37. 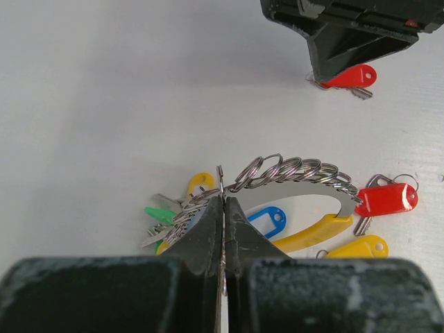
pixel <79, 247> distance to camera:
26 cm
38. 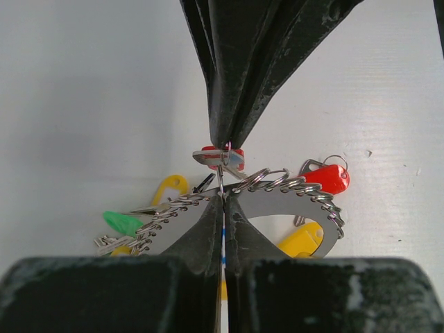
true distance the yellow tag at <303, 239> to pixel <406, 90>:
15 cm
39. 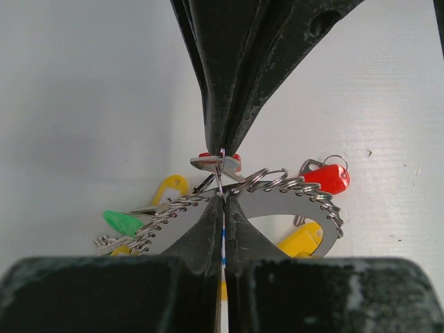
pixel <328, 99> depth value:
25 cm
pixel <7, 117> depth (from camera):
27 cm
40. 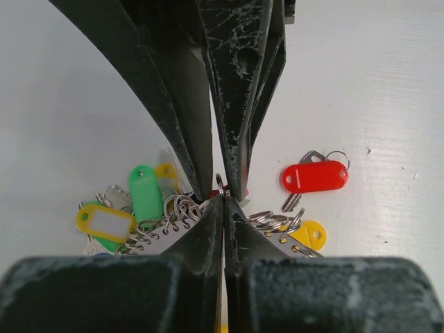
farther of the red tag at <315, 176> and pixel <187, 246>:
The red tag at <315, 176>
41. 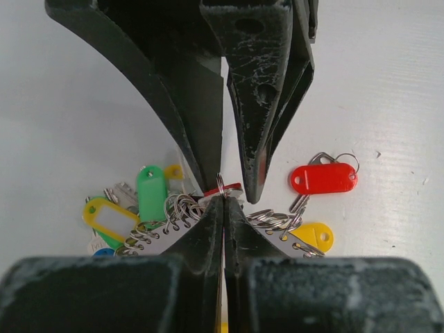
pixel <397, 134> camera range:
23 cm
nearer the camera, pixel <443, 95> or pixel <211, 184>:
Pixel <211, 184>
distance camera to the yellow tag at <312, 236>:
21 cm
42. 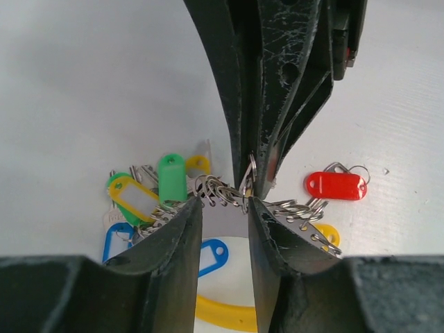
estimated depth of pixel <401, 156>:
25 cm
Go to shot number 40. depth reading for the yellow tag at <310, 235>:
21 cm
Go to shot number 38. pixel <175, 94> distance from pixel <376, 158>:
17 cm
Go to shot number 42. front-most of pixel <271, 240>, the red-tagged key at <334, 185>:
Pixel <271, 240>
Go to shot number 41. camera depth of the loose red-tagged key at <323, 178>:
22 cm
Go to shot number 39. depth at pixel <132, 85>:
27 cm
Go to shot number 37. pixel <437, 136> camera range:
24 cm
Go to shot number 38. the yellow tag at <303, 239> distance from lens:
21 cm
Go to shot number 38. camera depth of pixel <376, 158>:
23 cm
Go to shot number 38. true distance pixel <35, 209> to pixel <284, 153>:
21 cm
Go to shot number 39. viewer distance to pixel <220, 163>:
13 cm
